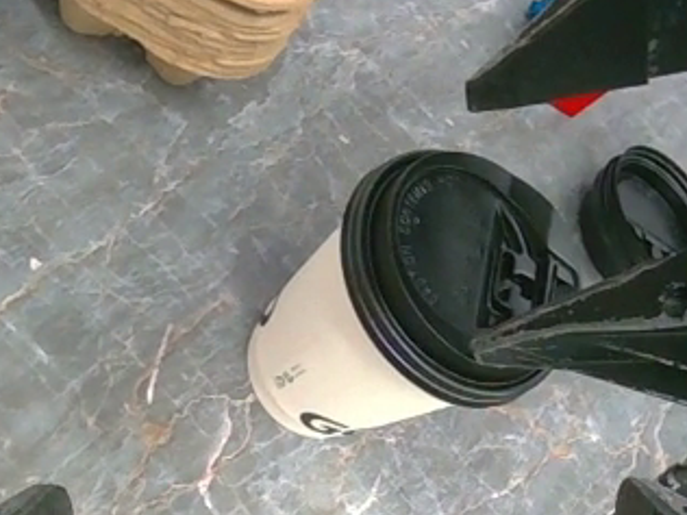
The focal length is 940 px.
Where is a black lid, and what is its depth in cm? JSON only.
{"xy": [448, 266], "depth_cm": 30.1}
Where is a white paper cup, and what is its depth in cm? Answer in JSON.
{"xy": [359, 346], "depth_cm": 30.2}
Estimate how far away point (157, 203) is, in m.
0.39
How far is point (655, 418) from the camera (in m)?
0.51
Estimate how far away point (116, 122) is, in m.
0.39
